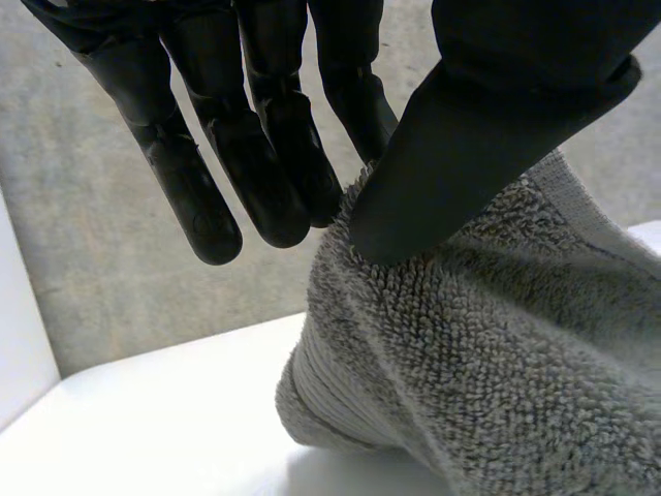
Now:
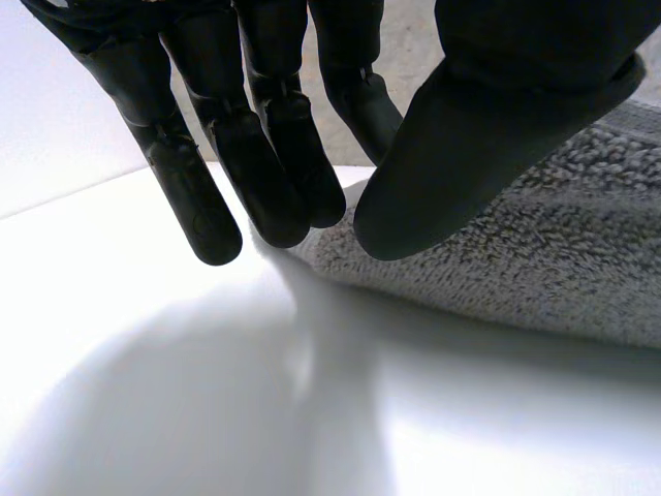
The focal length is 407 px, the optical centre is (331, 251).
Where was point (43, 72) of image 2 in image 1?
out of view
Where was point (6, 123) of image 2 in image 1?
out of view
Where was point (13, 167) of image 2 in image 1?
out of view
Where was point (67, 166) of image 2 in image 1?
out of view
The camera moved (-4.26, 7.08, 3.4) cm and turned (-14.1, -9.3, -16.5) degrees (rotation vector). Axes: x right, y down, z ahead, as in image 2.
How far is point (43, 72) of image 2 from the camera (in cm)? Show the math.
Same point in image 1: out of view, so can't triangulate
Depth by eye ≈ 41.7 cm
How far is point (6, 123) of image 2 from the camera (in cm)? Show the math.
Same point in image 1: out of view, so can't triangulate
Depth by eye ≈ 37.6 cm
